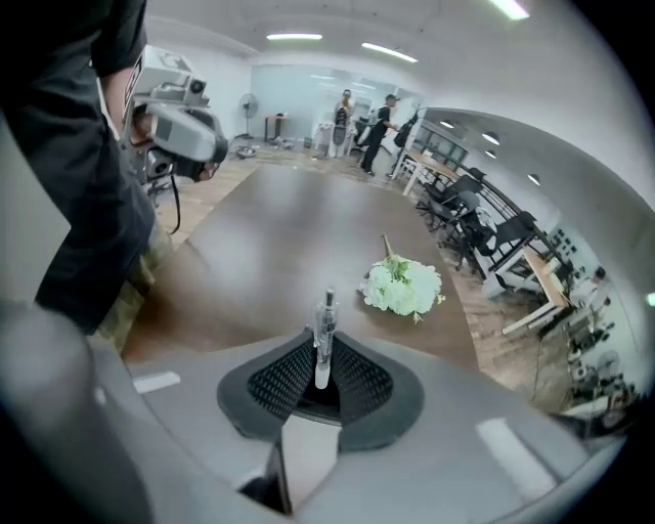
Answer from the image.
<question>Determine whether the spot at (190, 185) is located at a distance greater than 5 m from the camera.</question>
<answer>No</answer>
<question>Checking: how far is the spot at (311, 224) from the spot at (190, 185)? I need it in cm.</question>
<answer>Approximately 319.1 cm</answer>
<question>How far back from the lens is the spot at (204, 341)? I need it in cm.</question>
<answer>Approximately 25.5 cm</answer>
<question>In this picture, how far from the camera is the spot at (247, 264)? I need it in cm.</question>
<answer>Approximately 39.1 cm</answer>
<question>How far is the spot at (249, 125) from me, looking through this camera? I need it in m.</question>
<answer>Approximately 3.982 m</answer>
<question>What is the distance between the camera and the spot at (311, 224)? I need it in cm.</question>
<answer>Approximately 53.8 cm</answer>
